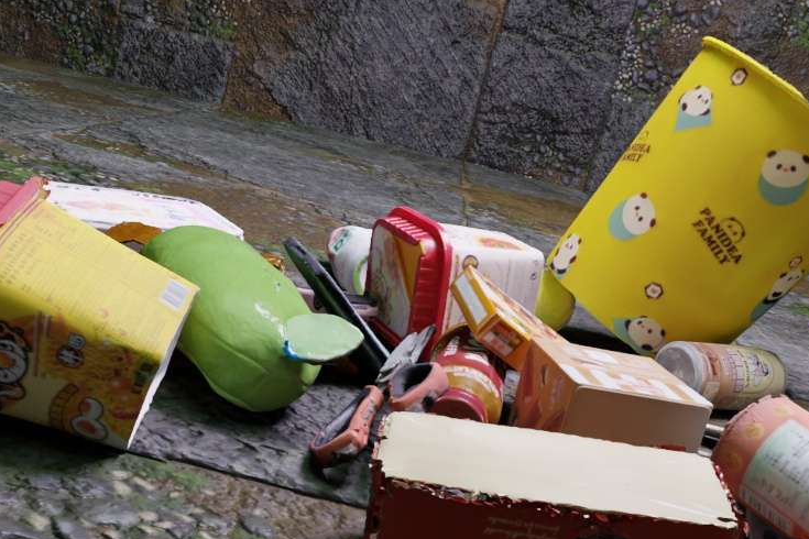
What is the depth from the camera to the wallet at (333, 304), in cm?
76.4
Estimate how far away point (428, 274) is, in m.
0.805
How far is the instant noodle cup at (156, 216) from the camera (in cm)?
90.7
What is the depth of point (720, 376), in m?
0.867
